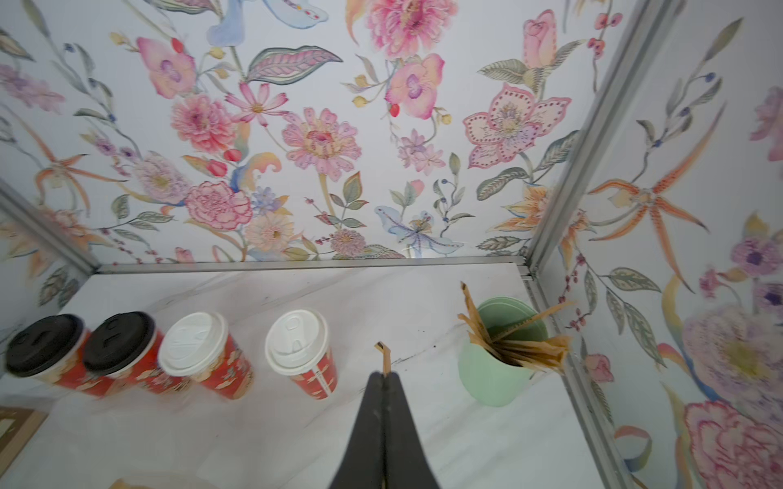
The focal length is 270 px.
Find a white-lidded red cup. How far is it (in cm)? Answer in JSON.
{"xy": [297, 349], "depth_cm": 36.8}
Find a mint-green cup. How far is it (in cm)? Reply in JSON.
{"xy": [493, 381], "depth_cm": 40.9}
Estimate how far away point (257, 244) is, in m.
0.711
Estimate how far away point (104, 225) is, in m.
0.684
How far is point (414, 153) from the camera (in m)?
0.534
